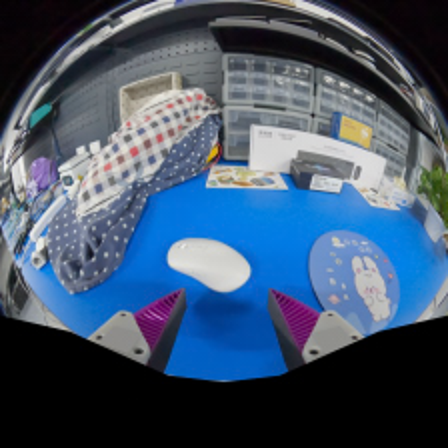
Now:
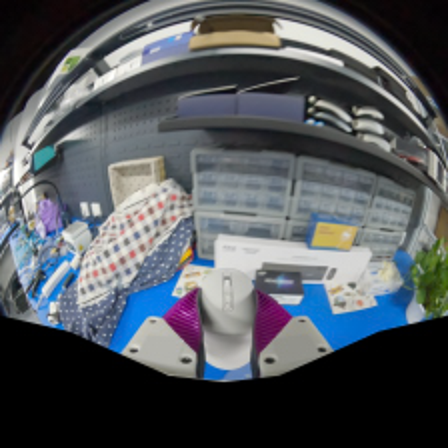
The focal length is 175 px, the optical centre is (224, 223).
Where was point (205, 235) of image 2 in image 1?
[232, 131]
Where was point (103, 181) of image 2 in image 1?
[106, 113]
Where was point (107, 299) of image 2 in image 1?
[120, 197]
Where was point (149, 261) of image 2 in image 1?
[177, 148]
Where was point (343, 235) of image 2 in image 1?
[362, 132]
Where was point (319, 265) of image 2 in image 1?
[346, 159]
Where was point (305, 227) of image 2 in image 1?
[328, 124]
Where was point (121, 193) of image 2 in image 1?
[129, 115]
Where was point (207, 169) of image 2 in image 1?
[237, 68]
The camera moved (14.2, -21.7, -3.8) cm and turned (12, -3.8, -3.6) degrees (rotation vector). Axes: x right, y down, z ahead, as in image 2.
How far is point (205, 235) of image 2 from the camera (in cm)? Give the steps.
In image 1: (232, 131)
Lens distortion: too large to triangulate
Estimated depth ~ 57.5 cm
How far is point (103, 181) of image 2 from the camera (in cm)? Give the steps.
In image 1: (106, 113)
Lens distortion: too large to triangulate
Estimated depth ~ 75.4 cm
